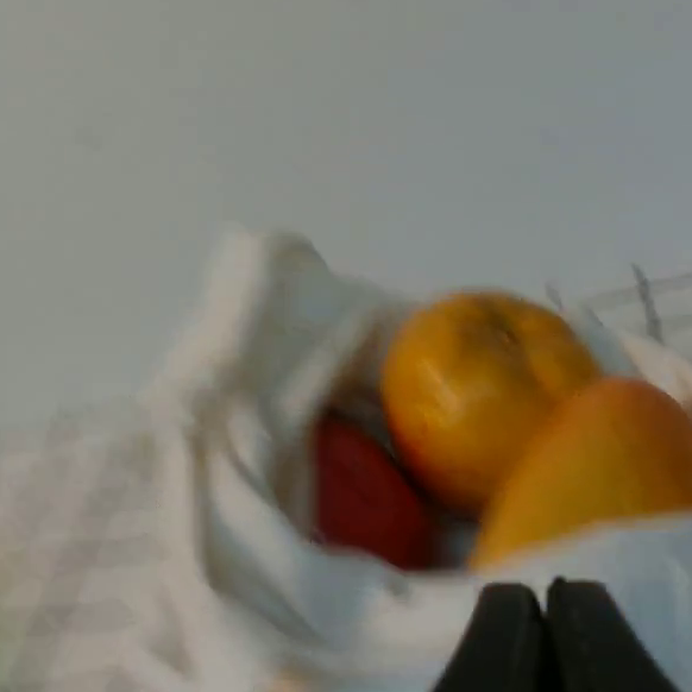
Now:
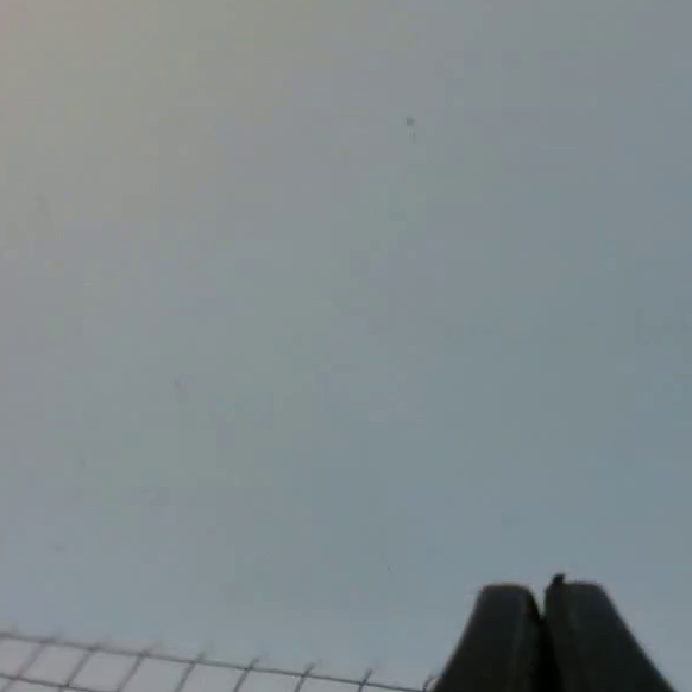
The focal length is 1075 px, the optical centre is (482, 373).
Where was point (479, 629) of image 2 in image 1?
on the gripper
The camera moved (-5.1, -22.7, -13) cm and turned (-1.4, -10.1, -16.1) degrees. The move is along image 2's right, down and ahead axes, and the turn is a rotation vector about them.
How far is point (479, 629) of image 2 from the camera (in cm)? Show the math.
In image 1: it moves with the camera, so can't triangulate
Depth by eye: about 10.6 cm
